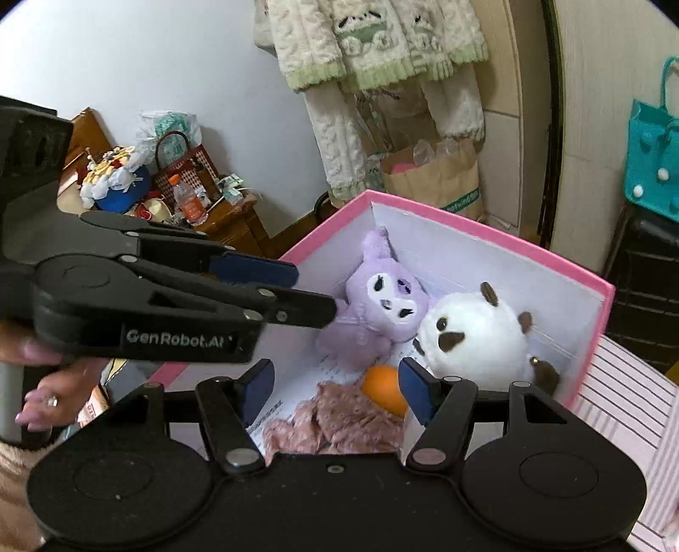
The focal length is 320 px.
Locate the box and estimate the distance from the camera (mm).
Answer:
(488, 232), 182 mm

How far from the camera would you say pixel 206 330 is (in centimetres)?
9.2

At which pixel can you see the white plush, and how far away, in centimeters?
[475,338], 18.1 centimeters

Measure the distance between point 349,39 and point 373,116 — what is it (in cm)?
61.2

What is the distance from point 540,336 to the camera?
0.642 feet

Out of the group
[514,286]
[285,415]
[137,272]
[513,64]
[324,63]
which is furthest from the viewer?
[513,64]

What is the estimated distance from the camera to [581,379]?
0.110 m

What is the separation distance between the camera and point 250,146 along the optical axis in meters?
1.114

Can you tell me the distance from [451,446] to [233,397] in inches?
2.86

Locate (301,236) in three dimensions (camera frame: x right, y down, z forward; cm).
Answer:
(-15.2, -25.6, 141.7)

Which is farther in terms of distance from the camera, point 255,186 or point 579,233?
point 255,186

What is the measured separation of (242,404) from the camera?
10.1 cm

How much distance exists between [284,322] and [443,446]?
0.291 ft

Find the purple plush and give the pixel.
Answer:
(384,304)

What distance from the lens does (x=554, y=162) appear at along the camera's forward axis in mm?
688

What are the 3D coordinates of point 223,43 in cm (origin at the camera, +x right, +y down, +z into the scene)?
(-40.0, -89.7, 82.2)

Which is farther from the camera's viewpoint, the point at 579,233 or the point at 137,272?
the point at 579,233

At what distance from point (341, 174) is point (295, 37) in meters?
0.373

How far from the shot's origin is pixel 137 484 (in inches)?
1.70

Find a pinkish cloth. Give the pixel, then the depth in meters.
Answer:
(340, 418), 0.194 meters

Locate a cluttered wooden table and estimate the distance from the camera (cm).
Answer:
(212, 212), 86.6 cm

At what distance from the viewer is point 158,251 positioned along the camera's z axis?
150mm
